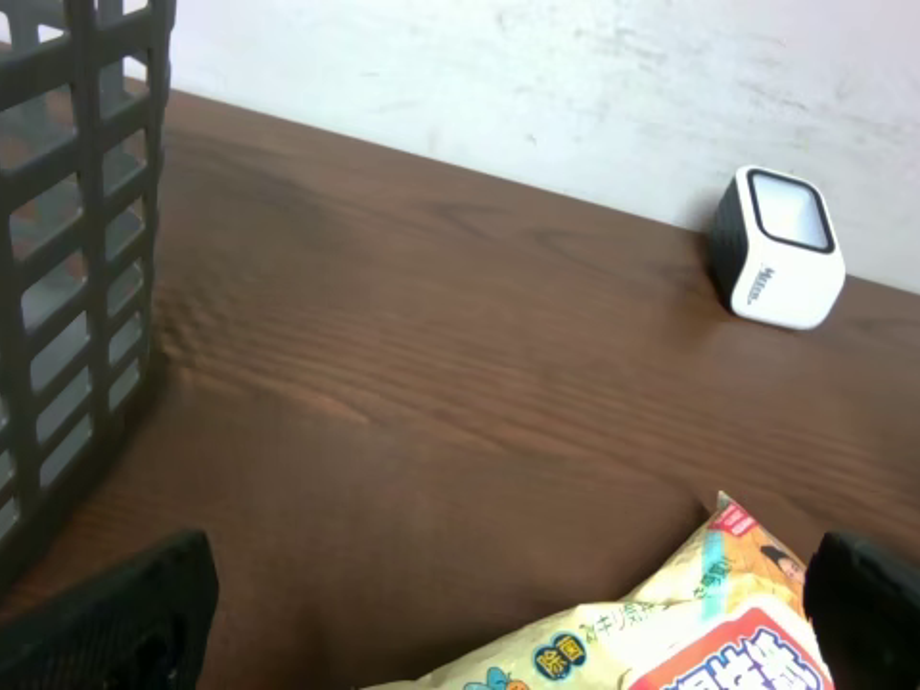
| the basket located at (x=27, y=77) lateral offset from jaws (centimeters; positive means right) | -9.7 |
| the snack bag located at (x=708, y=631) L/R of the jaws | right |
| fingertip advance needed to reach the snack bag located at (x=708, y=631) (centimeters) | 8.4 |
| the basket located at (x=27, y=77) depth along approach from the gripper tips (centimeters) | 6.6 |
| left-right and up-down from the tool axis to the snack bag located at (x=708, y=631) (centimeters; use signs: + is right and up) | [7.3, -11.8] |
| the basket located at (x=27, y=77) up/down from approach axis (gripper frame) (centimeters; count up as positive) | 6.6 |
